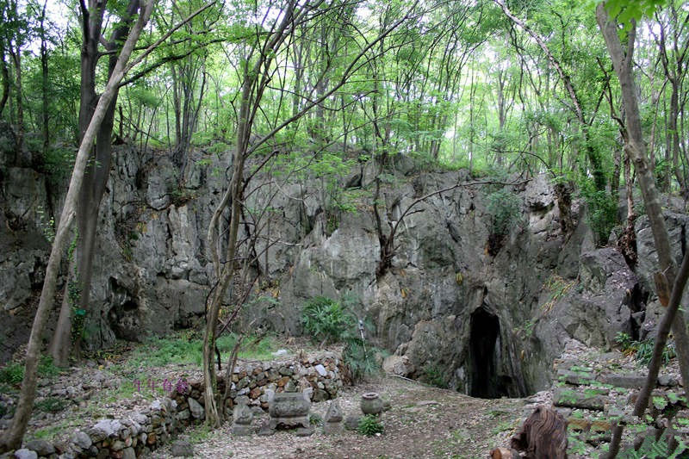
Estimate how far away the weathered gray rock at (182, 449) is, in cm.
562.9
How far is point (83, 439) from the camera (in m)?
4.723
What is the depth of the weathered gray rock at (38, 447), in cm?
434.2
